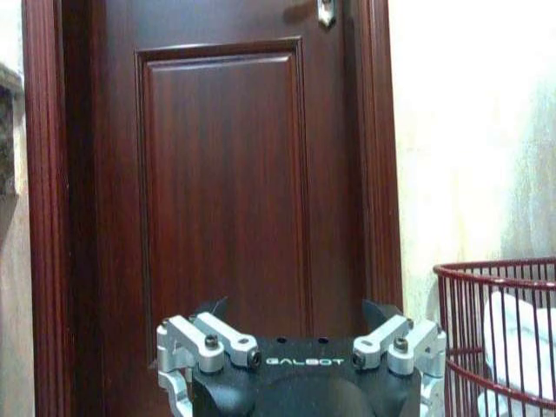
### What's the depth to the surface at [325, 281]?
~0.742m.

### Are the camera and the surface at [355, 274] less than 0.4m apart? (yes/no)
No.

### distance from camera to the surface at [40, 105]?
~0.632m.

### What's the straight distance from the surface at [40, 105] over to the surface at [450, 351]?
~0.967m.

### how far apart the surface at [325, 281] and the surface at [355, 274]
~0.081m.

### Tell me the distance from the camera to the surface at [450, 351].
~0.560m.

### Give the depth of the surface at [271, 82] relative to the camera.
~0.753m.

